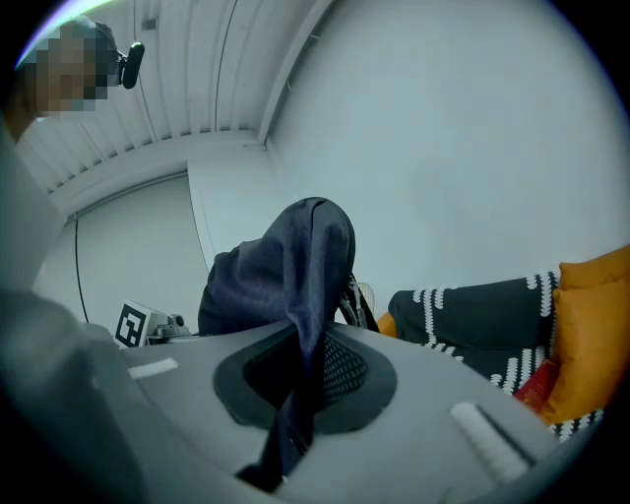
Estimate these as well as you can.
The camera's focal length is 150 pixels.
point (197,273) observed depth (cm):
123
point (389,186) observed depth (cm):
81
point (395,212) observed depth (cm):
84
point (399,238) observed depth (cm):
86
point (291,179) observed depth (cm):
156
